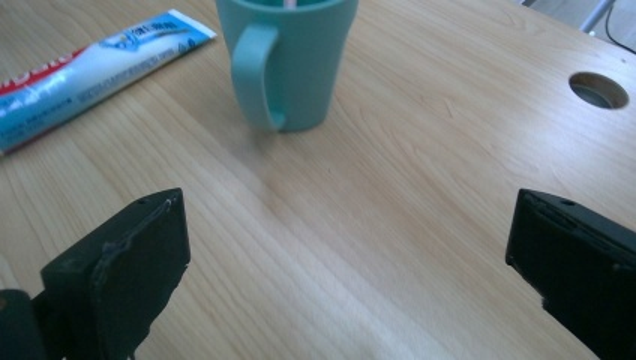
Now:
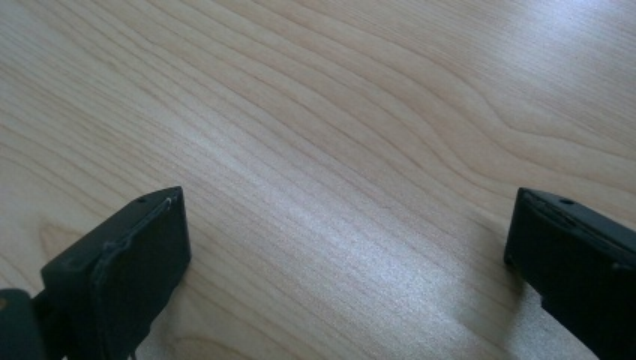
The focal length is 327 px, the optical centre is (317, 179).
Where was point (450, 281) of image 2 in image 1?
out of view
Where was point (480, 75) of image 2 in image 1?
out of view
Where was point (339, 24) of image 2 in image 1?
[386, 302]
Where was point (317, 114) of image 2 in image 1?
out of view
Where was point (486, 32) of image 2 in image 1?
[501, 331]
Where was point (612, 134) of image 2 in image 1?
out of view
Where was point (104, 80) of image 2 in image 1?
[204, 331]
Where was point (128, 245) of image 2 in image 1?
on the gripper
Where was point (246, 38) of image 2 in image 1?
[314, 304]
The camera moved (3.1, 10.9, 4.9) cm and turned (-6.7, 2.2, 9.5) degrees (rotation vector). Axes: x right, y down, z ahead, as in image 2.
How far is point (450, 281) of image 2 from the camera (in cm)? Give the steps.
In image 1: out of view, so can't triangulate
Depth by eye ≈ 9.4 cm
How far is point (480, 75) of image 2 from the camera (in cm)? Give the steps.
In image 1: out of view, so can't triangulate
Depth by eye ≈ 12.9 cm
